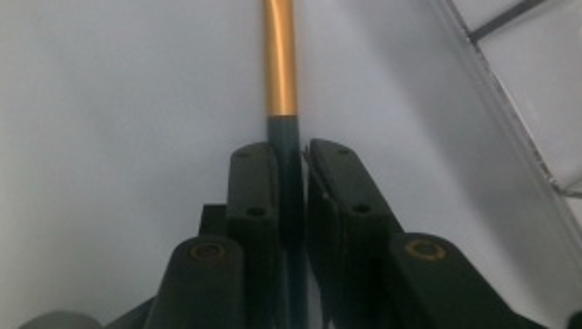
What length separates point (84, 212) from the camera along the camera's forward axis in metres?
0.11

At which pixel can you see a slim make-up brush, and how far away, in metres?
(279, 59), 0.108 metres

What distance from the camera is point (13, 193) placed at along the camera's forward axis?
108 mm

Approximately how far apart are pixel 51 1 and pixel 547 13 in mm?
121

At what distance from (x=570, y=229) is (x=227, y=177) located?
0.275 feet

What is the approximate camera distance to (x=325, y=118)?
11.2cm

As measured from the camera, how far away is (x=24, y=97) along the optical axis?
4.26 inches

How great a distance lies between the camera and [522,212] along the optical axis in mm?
116

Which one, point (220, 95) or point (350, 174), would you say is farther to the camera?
point (220, 95)

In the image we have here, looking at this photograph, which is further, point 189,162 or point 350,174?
point 189,162

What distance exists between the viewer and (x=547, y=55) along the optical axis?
113 mm

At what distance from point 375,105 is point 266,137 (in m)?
0.03

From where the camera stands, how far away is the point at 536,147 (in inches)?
4.44

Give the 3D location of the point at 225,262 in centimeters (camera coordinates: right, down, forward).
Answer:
(-1.0, 1.4, 6.5)

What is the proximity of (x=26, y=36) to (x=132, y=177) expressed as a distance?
0.147ft

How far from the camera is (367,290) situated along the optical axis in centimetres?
7.6

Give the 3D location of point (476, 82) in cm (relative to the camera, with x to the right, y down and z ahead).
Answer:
(4.5, -2.0, 11.5)
